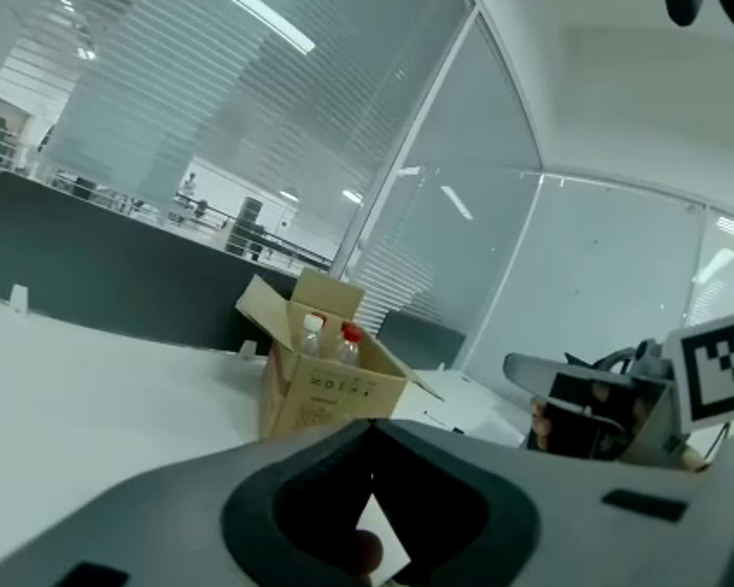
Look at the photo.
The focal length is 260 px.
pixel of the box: x=322, y=394
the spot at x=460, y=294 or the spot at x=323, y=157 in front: the spot at x=323, y=157
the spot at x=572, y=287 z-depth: 1412 millimeters
